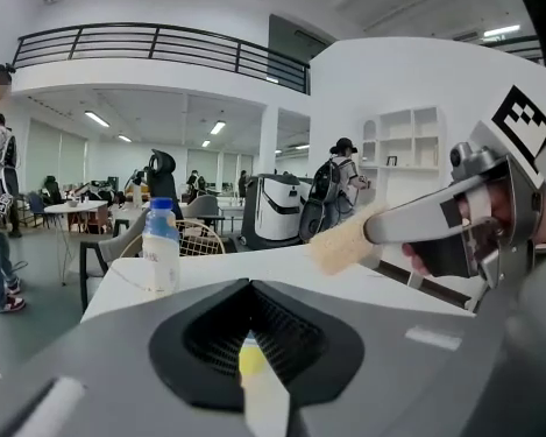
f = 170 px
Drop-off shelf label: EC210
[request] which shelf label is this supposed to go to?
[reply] It should go to the shelf labelled EC210.
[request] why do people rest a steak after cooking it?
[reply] Resting helps the meat hold on to more of its juices when it's cut.
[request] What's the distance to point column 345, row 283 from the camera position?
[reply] 44.8cm.
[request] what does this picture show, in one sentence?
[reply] A wide-angle gripper camera view over a white table in a large indoor workspace with people in the background.
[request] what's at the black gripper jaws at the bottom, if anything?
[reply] Something white with a yellow end
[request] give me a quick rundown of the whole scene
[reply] It's a bright, open indoor workspace with white walls, desks, chairs and a railed upper level. A white table in front has a blue-capped bottle on it, and a hand-held device with a black-and-white marker comes in from the right. Several people are around, including one wearing a backpack near some white shelves.
